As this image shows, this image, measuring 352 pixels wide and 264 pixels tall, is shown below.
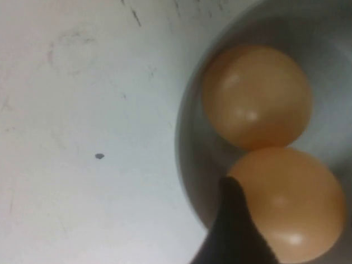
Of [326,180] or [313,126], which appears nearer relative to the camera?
[326,180]

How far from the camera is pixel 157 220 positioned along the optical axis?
0.635ft

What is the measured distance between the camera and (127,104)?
18.1cm

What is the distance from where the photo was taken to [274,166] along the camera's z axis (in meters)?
0.140

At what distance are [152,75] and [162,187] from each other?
0.205ft

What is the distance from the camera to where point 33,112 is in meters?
0.178

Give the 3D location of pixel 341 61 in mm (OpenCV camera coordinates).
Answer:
(88, -37, 183)

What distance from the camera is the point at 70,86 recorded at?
0.177m

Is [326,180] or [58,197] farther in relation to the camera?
[58,197]

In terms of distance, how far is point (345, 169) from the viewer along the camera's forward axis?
0.623 feet

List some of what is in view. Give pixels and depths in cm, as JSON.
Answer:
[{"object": "egg", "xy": [288, 205], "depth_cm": 13.3}, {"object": "bowl", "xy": [190, 139], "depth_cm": 17.6}]

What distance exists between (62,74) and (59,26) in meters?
0.023

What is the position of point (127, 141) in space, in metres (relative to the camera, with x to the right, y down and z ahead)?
(-0.026, 0.005, 0.184)

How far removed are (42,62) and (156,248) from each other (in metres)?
0.120

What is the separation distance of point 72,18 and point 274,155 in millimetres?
118

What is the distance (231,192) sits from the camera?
3.95 inches

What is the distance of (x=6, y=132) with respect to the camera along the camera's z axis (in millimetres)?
179
